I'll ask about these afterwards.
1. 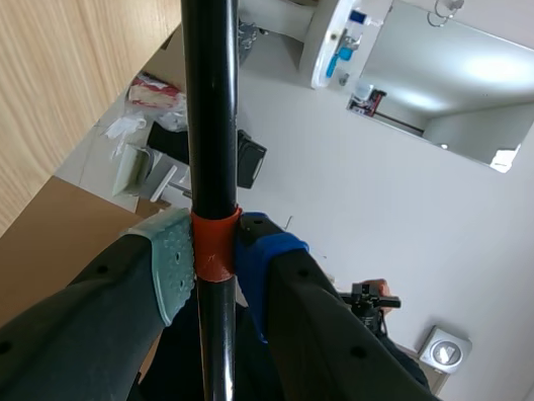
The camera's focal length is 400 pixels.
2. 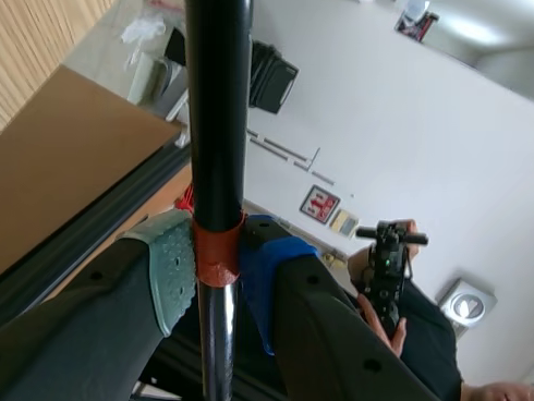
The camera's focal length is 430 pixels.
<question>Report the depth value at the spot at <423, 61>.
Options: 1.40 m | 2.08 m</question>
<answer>2.08 m</answer>
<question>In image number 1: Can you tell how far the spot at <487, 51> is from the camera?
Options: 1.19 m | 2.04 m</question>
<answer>2.04 m</answer>
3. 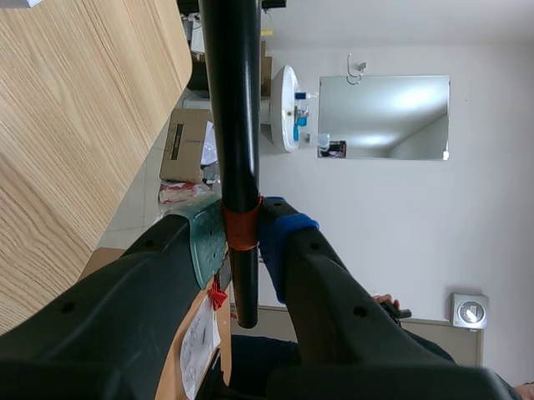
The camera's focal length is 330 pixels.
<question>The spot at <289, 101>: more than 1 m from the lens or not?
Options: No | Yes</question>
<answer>Yes</answer>
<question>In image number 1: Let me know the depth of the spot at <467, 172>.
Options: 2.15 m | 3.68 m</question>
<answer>2.15 m</answer>
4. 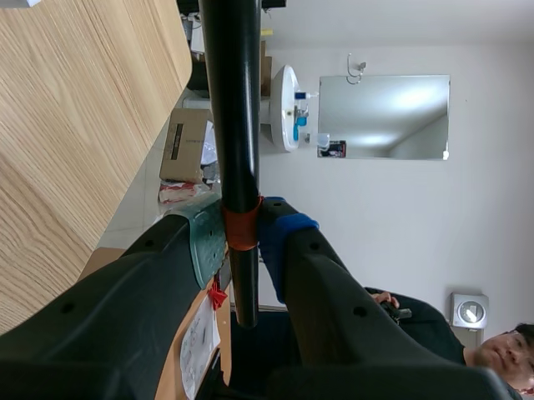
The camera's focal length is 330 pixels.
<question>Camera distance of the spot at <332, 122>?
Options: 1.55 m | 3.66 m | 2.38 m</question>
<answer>2.38 m</answer>
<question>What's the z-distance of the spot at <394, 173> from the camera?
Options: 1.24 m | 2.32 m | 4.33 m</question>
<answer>2.32 m</answer>
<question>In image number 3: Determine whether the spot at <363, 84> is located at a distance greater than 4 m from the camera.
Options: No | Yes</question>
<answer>No</answer>
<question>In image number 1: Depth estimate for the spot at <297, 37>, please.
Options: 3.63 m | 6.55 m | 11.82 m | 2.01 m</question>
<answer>2.01 m</answer>
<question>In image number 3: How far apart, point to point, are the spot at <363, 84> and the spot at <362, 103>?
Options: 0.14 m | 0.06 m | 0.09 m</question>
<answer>0.14 m</answer>
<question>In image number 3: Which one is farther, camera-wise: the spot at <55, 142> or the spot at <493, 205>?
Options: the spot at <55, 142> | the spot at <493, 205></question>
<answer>the spot at <493, 205></answer>
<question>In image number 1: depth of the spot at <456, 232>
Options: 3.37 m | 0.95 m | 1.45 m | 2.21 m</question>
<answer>2.21 m</answer>
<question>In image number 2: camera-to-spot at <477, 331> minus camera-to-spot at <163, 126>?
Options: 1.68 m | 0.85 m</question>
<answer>1.68 m</answer>
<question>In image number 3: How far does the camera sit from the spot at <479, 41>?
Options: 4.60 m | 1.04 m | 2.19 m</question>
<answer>2.19 m</answer>
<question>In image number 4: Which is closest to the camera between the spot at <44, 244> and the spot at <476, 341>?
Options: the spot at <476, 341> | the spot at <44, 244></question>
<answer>the spot at <44, 244></answer>
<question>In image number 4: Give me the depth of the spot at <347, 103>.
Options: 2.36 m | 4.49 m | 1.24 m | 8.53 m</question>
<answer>2.36 m</answer>
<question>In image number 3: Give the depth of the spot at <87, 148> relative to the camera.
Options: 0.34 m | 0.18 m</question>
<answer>0.34 m</answer>
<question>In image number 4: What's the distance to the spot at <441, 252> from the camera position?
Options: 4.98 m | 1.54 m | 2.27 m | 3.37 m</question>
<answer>2.27 m</answer>
